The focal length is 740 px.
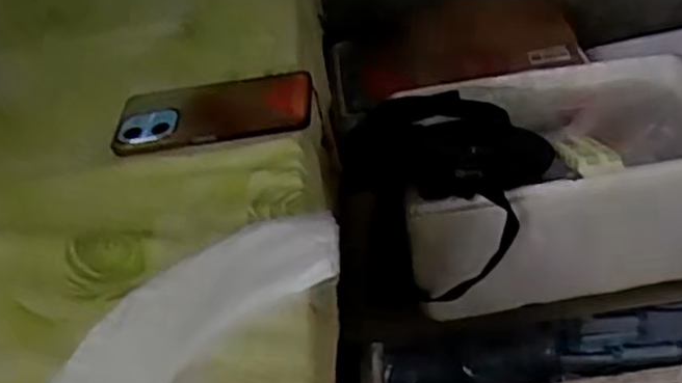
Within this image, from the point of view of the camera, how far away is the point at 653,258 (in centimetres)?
81.7

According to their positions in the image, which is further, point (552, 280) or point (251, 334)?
point (552, 280)

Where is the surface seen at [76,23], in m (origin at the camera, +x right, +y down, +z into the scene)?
(-0.274, -0.176, 0.791)

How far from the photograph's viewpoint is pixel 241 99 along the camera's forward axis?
0.623 meters

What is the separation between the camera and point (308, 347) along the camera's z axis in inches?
17.73

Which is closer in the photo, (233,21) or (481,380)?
(233,21)

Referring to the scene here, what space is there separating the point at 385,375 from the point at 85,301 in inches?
18.98

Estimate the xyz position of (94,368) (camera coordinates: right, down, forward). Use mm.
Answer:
(-143, 103, 458)

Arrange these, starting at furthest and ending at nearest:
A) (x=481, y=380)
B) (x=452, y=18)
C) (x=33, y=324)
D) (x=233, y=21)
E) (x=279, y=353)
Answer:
(x=452, y=18) > (x=481, y=380) > (x=233, y=21) > (x=33, y=324) > (x=279, y=353)

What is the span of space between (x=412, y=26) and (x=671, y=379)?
67.2 centimetres

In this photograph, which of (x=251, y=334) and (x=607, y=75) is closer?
(x=251, y=334)

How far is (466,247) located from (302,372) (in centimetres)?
35.4

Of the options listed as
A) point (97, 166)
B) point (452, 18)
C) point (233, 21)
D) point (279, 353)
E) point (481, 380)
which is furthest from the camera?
point (452, 18)

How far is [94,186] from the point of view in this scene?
1.932ft

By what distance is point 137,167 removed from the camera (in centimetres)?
59.6

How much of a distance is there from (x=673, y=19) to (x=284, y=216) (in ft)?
4.083

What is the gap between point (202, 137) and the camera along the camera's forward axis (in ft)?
1.992

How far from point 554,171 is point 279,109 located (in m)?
0.326

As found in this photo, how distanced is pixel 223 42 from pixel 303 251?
12.77 inches

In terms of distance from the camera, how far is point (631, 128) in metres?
0.913

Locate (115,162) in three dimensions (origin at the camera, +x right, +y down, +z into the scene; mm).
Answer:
(-176, -24, 603)

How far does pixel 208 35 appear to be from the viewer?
74.7cm

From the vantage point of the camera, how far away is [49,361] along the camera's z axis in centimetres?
47.1
